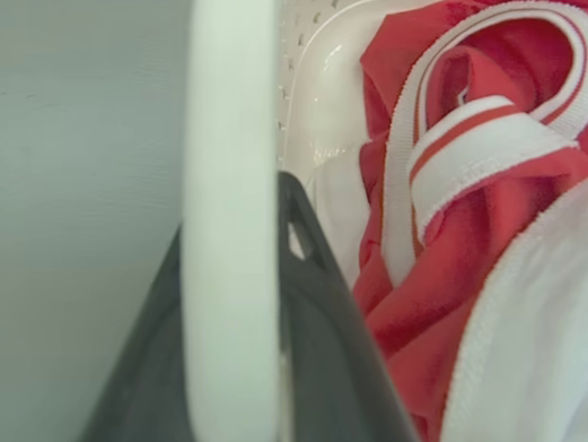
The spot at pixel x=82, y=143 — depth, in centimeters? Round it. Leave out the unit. 33
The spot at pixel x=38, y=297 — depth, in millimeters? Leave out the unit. 331
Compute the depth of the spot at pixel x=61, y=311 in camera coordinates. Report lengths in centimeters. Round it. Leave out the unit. 33
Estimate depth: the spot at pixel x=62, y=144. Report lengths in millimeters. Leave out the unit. 327
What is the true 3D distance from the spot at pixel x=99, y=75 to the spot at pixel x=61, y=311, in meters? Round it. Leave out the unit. 0.15
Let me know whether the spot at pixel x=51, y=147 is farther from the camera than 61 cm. No.
